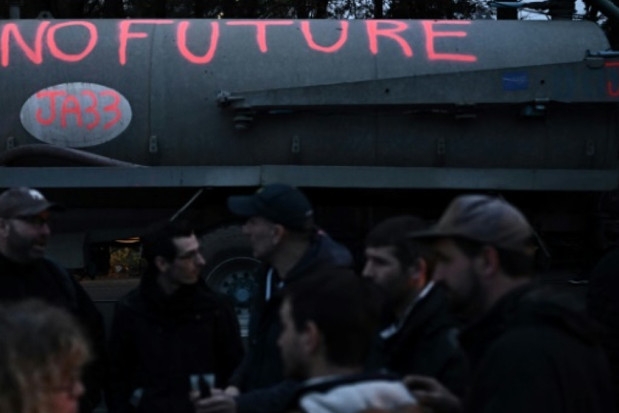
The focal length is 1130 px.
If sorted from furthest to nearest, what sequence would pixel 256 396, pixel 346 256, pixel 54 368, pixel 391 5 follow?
1. pixel 391 5
2. pixel 346 256
3. pixel 256 396
4. pixel 54 368

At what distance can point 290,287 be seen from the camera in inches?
116

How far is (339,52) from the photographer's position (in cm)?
988

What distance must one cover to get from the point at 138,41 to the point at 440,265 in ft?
23.5

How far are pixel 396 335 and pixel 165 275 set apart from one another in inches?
52.6

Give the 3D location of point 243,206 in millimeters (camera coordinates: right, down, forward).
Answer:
(-286, 0, 4927)

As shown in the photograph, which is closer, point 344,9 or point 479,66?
point 479,66

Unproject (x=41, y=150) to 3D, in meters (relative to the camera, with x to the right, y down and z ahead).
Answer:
(-2.26, -0.47, 9.53)

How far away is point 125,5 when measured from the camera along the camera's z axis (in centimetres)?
2453

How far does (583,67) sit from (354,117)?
1976 mm

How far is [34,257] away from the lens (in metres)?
4.81

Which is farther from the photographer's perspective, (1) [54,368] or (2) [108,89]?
(2) [108,89]

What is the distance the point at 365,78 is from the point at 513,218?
266 inches

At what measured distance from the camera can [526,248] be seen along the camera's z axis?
10.3ft

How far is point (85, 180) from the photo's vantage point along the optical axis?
949 cm

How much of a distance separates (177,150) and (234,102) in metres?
0.68

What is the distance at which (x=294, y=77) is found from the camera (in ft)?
31.9

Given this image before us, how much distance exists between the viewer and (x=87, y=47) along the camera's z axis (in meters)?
9.82

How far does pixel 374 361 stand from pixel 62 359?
1.45m

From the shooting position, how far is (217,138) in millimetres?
9763

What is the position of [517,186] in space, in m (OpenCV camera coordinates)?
(1.77, -0.17, 9.72)

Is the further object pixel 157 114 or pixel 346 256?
pixel 157 114

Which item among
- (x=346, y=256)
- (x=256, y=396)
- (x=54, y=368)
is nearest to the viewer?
(x=54, y=368)
